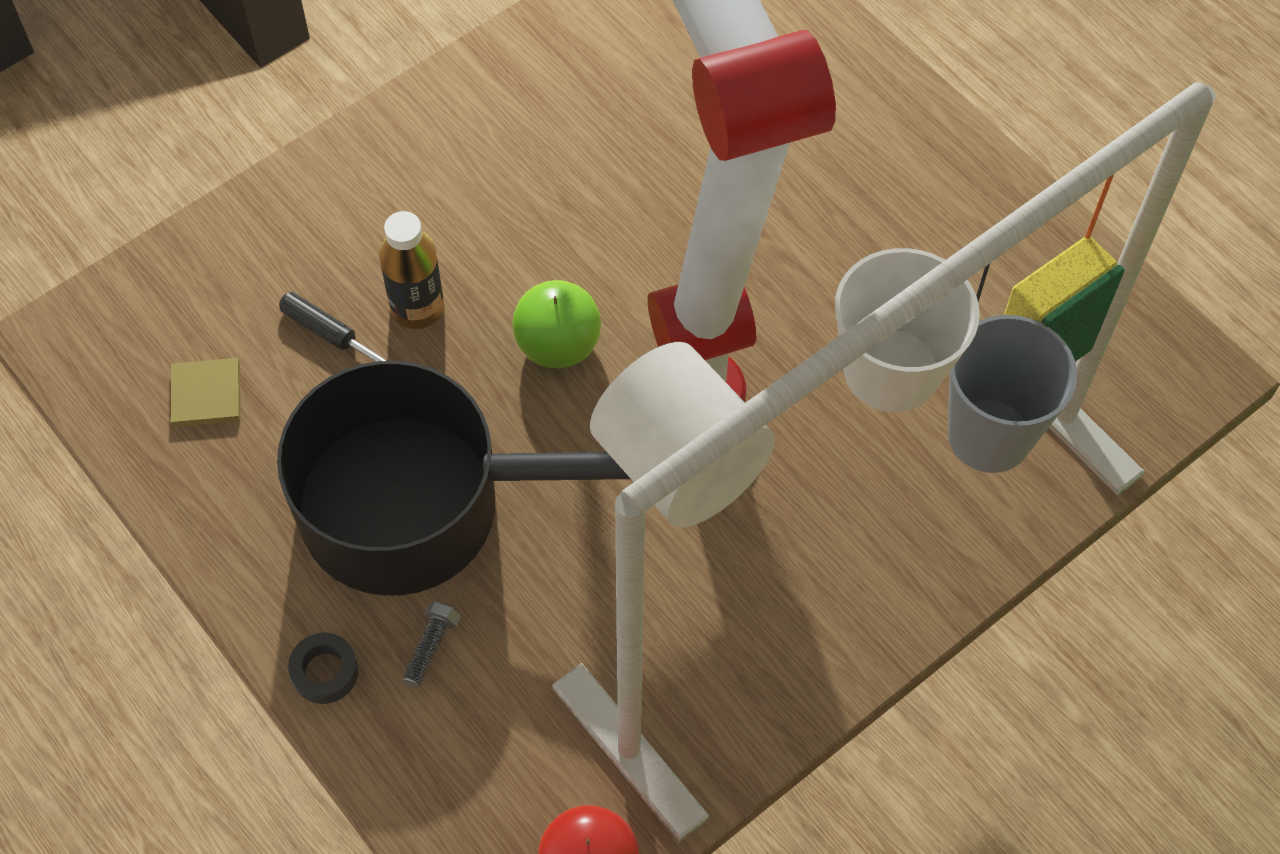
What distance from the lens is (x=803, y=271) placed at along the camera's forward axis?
1734 mm

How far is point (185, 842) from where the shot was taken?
2445 millimetres

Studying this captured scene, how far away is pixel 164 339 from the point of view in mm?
1697

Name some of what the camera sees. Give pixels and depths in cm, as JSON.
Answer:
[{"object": "cup", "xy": [1007, 387], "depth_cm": 136.1}, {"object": "tile", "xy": [205, 392], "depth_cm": 166.2}]

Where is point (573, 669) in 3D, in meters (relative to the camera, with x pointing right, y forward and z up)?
(-0.053, 1.545, -0.193)

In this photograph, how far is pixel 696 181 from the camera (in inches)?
70.04

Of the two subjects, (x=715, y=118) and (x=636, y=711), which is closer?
(x=715, y=118)

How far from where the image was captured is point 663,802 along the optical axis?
1493 mm

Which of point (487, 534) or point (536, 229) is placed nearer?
point (487, 534)

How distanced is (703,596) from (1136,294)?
48.7 cm

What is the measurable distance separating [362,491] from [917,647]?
477mm

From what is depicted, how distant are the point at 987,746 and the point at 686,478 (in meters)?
1.496

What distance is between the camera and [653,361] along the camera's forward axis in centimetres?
118.2

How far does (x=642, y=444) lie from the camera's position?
117.0 centimetres

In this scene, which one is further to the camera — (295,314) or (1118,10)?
(1118,10)

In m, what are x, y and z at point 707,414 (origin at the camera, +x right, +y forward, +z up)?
(0.040, 1.162, 0.007)

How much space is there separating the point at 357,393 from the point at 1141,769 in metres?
1.337

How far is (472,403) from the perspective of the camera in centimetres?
156.1
